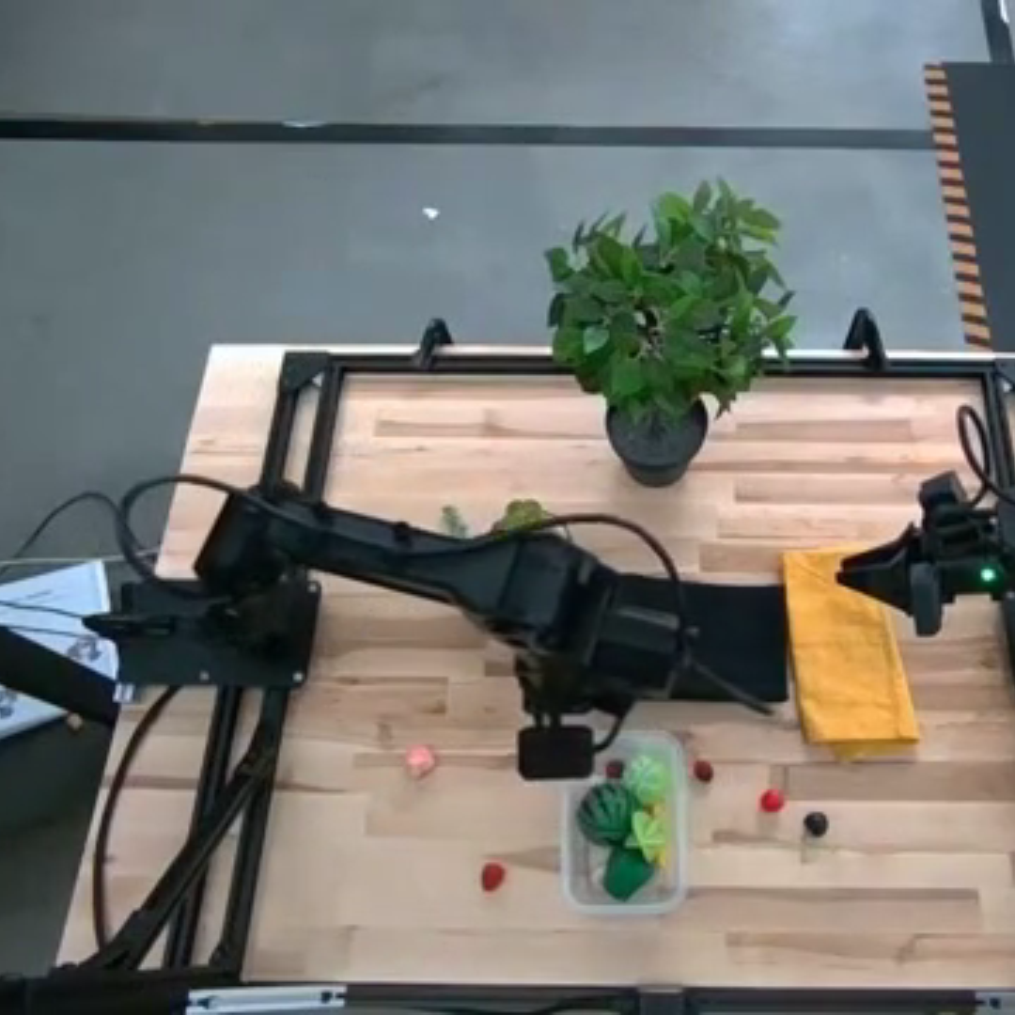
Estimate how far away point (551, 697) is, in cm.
74.5
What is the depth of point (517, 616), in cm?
58.8
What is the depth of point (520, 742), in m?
0.725
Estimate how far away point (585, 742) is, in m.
0.725
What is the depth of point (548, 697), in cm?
74.5
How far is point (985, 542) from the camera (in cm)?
77.8
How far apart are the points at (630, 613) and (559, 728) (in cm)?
14.3
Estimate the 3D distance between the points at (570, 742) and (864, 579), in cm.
30.8
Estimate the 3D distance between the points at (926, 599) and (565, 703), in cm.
31.3
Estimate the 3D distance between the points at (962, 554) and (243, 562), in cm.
58.7
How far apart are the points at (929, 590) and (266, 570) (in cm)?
51.7
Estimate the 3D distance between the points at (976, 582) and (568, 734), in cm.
37.9
